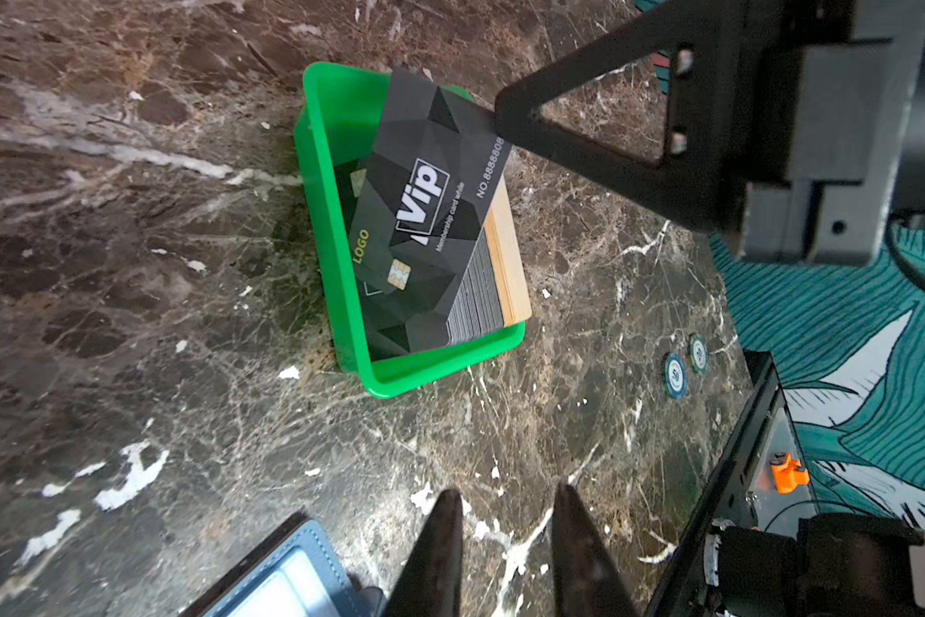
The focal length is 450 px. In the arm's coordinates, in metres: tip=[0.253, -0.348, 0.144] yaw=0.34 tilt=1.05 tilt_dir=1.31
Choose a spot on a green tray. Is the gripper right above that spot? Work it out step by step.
Green tray: at (430, 370)
Where the gripper would land: (274, 470)
Gap right in the image ≈ 0.045 m
Gap up in the image ≈ 0.037 m
Image right, in the arm's axes = (cos(yaw), sin(yaw)) = (cos(0.34), sin(0.34)) = (0.943, 0.333)
Image up, in the arm's axes = (-sin(yaw), cos(yaw)) = (-0.333, 0.943)
Move = gap right × image right + gap up × image up = 0.045 × (0.943, 0.333) + 0.037 × (-0.333, 0.943) = (0.030, 0.050) m
New position = tip + move = (0.253, -0.348) + (0.030, 0.050) = (0.283, -0.298) m
Distance to move = √(0.030² + 0.050²) = 0.058 m
Lined up (within 0.02 m)? 0.058 ≥ 0.02, so no
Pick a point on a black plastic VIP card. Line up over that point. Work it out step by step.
Black plastic VIP card: at (424, 213)
Where the gripper would land: (274, 470)
Gap right in the image ≈ 0.025 m
Gap up in the image ≈ 0.094 m
Image right, in the arm's axes = (cos(yaw), sin(yaw)) = (cos(0.34), sin(0.34)) = (0.943, 0.333)
Image up, in the arm's axes = (-sin(yaw), cos(yaw)) = (-0.333, 0.943)
Move = gap right × image right + gap up × image up = 0.025 × (0.943, 0.333) + 0.094 × (-0.333, 0.943) = (-0.008, 0.097) m
New position = tip + move = (0.253, -0.348) + (-0.008, 0.097) = (0.245, -0.251) m
Distance to move = √((-0.008)² + 0.097²) = 0.097 m
Already lined up (within 0.02 m)? 0.097 ≥ 0.02, so no
